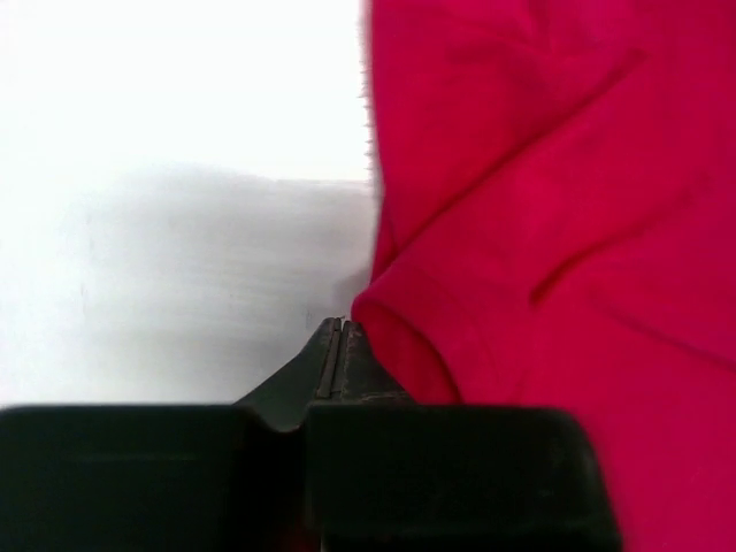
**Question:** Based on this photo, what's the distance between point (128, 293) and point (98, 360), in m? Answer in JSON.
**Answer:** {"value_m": 0.030}

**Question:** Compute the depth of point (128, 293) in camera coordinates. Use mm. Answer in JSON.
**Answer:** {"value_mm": 165}

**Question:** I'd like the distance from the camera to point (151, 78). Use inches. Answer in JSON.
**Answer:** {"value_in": 5.9}

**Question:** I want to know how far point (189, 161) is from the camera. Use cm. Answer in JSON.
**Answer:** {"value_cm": 15.6}

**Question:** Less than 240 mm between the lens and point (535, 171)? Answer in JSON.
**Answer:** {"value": true}

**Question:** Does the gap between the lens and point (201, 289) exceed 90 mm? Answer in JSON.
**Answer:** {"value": true}

